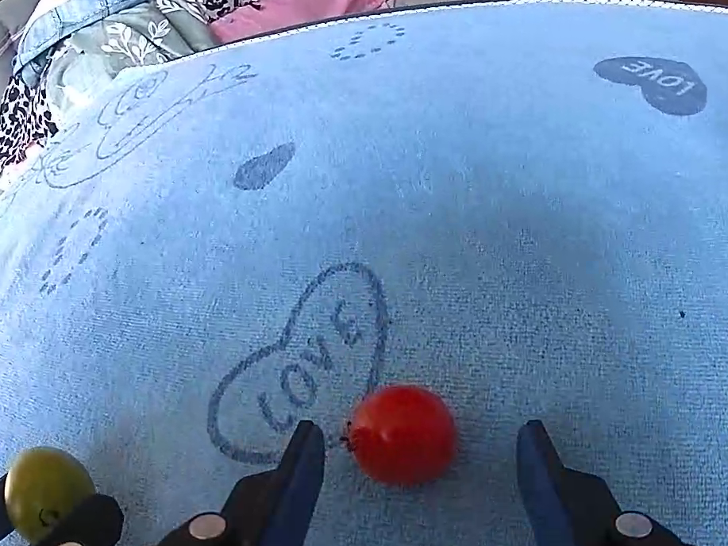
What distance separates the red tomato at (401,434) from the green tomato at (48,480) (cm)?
11.2 centimetres
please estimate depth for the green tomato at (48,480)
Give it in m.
0.112 metres
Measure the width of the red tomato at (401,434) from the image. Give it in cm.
2.9 centimetres
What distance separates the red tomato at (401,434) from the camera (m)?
0.118 metres
